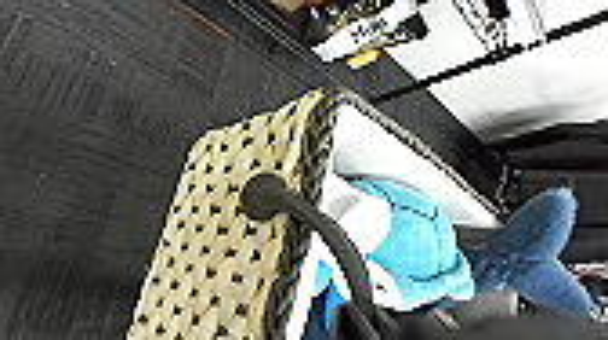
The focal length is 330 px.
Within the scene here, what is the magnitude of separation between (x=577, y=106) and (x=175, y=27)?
1804mm

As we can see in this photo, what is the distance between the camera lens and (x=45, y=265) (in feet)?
2.006

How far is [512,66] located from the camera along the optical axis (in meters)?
1.417

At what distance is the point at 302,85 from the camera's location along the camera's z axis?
3.798 feet

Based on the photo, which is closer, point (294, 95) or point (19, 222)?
point (19, 222)

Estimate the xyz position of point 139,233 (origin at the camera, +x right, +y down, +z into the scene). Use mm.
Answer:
(-363, 123, 731)

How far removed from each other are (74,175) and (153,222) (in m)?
0.189

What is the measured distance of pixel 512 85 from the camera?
151.5 centimetres

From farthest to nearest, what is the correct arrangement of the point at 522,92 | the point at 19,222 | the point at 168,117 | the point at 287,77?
the point at 522,92 → the point at 287,77 → the point at 168,117 → the point at 19,222

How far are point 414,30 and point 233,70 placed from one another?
20.29 inches

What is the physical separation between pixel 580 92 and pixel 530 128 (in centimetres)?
31.2

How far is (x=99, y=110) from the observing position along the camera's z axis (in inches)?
27.96

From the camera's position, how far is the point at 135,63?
77.6 centimetres

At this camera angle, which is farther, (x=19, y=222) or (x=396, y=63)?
(x=396, y=63)

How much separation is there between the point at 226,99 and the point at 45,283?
1.977 feet

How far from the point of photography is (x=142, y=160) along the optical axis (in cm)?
75.8

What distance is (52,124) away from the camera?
0.650m

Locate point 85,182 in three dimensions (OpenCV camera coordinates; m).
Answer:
(-0.448, 0.008, 0.674)

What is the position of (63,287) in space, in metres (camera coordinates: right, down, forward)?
(-0.459, 0.211, 0.626)

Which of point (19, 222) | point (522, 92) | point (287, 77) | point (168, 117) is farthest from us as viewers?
point (522, 92)

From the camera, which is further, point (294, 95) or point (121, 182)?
point (294, 95)

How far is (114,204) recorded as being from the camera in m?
0.703

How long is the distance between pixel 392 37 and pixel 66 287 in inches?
36.44
